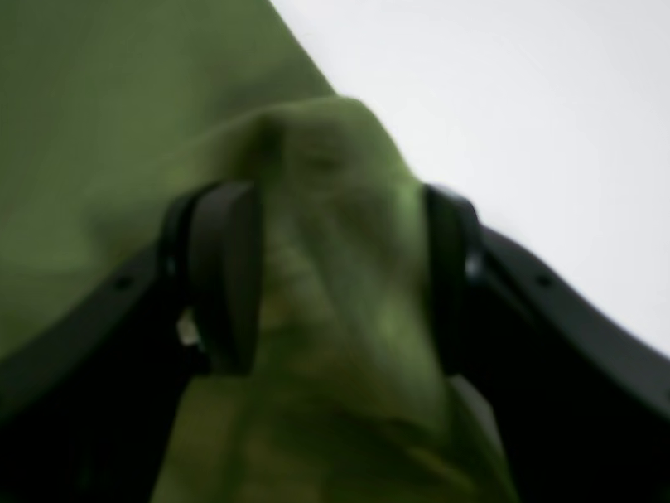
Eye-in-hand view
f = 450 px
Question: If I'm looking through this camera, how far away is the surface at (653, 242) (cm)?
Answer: Around 12.3 centimeters.

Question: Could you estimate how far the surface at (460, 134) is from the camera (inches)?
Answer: Around 5.4 inches.

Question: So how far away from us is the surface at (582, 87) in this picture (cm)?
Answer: Around 13.1 centimeters.

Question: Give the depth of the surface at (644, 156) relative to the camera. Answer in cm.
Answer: Around 12.6 centimeters.

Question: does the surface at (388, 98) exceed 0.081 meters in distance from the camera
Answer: Yes.

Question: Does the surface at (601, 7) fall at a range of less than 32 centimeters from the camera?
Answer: Yes.

